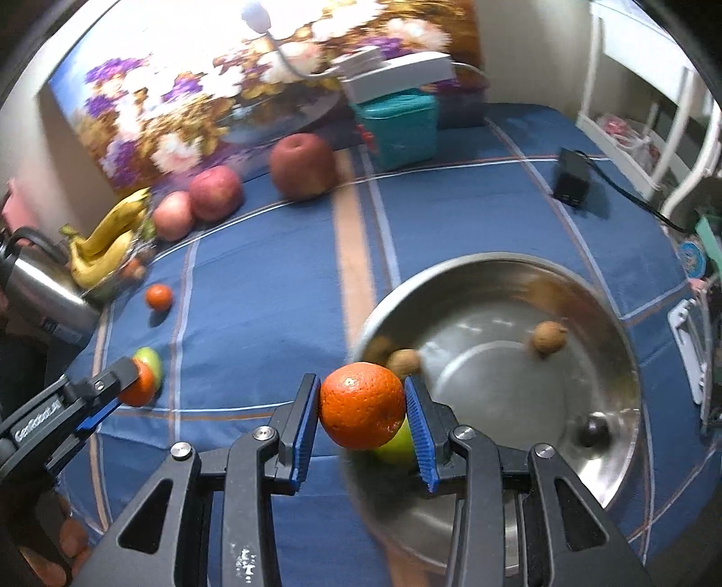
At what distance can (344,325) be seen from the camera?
0.732ft

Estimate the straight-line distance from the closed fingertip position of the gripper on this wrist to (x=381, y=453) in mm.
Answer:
60

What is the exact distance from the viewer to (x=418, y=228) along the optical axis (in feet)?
0.81

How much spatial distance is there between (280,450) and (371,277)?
0.18 metres

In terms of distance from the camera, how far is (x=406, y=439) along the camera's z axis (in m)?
0.15

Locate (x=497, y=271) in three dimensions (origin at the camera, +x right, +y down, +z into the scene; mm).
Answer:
(105, -30, 192)

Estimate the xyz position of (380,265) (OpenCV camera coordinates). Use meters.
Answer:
(0.018, -0.039, 0.238)

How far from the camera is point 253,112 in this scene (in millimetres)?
269

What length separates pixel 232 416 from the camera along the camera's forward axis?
0.702 feet

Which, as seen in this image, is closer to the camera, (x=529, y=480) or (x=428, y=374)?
(x=529, y=480)

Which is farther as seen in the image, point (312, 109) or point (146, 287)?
point (146, 287)

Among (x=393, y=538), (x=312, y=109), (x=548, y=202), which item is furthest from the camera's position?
(x=312, y=109)

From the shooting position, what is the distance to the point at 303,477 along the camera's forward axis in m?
0.07

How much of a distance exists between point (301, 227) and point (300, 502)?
10.23 inches

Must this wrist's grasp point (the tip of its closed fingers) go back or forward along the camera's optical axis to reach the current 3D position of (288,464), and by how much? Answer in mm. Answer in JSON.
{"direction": "back", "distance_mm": 60}

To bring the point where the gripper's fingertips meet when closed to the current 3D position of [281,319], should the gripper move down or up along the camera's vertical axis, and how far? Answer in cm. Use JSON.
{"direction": "up", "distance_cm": 2.9}

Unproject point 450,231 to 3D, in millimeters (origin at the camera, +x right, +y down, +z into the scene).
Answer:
(84, -73, 239)

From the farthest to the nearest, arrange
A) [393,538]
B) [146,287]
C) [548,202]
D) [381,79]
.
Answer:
1. [146,287]
2. [548,202]
3. [381,79]
4. [393,538]

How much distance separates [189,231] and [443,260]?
338mm

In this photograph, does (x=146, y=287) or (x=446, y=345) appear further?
(x=146, y=287)

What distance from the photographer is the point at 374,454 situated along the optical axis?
0.547 feet

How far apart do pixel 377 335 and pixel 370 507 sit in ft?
0.38

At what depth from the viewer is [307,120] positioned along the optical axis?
29.2 cm

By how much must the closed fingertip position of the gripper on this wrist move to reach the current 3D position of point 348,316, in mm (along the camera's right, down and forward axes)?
(-10, -32, 96)

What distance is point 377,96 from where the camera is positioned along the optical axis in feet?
0.73

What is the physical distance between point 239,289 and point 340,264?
0.356 ft

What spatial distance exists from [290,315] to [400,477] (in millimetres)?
159
